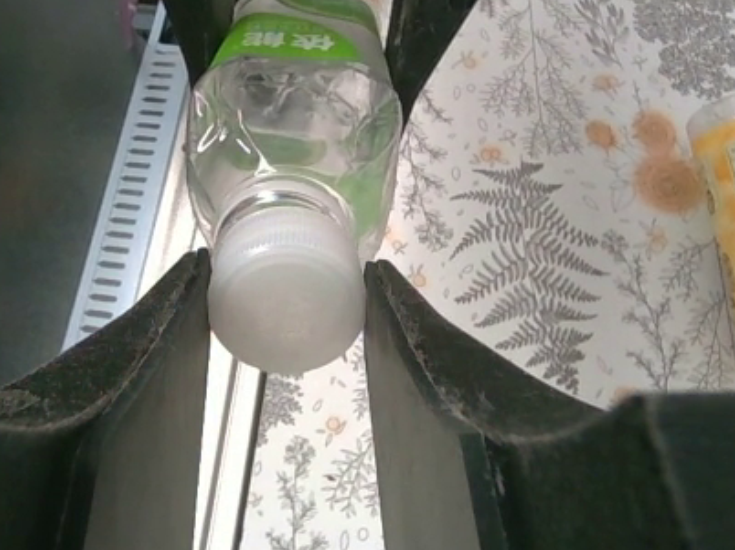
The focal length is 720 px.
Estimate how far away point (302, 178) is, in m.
0.166
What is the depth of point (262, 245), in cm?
13.4
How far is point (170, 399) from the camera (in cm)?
9.6
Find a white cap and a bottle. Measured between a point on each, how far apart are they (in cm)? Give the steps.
White cap: at (287, 280), depth ≈ 13.4 cm
Bottle: at (291, 139), depth ≈ 17.7 cm
Offset in the image plane ≈ 2.9 cm
Depth offset = 17.7 − 13.4 = 4.3 cm
Distance = √(offset in the image plane² + depth offset²) = √(2.9² + 4.3²) = 5.2 cm
